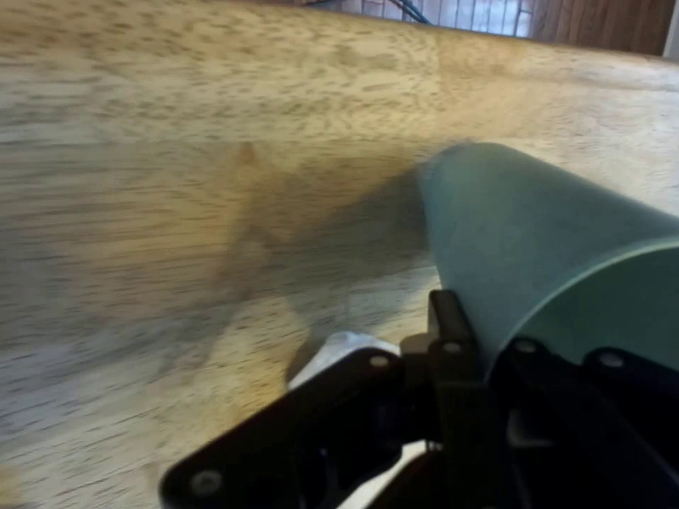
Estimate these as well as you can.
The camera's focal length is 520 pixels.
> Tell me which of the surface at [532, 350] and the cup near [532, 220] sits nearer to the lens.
surface at [532, 350]
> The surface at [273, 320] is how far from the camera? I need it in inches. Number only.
9.1
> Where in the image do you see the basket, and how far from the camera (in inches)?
can't see any basket
